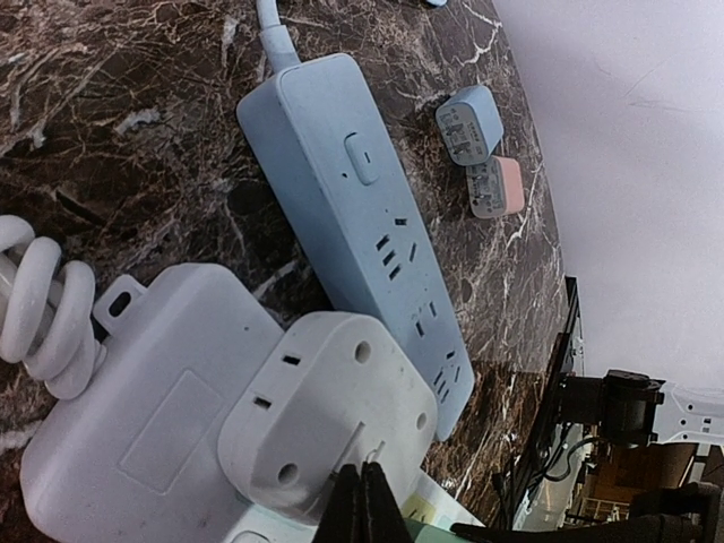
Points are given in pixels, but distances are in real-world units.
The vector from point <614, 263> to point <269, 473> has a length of 24.4 inches.
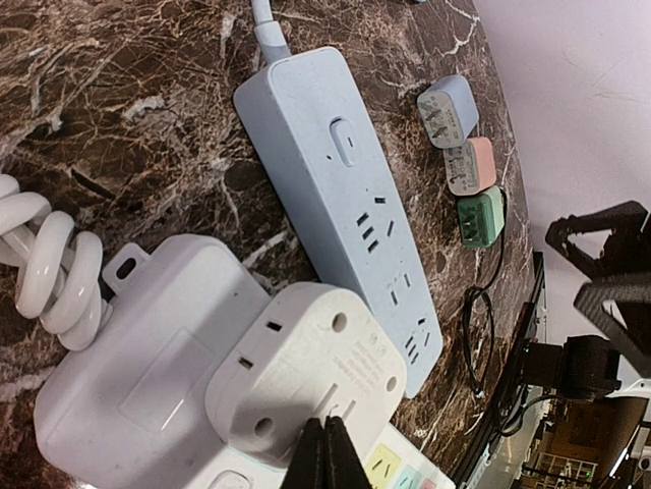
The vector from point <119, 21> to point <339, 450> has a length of 5.8 inches.
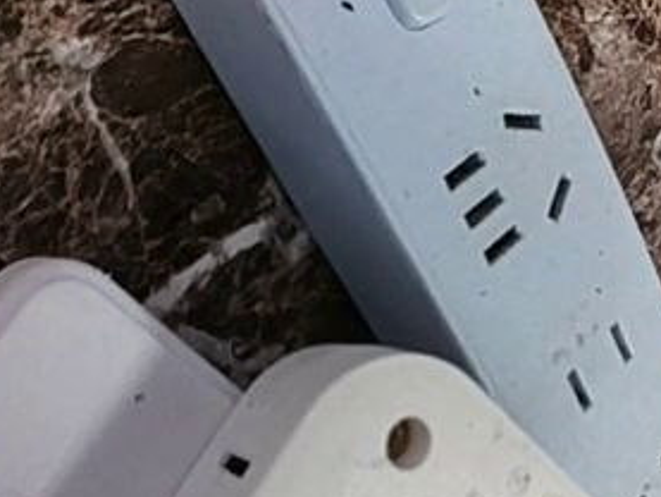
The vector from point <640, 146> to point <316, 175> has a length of 3.7 inches.
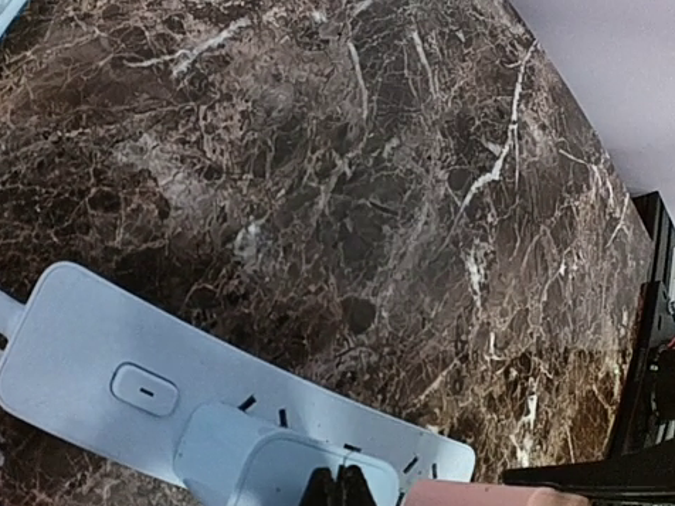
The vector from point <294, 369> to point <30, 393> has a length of 3.8 inches.
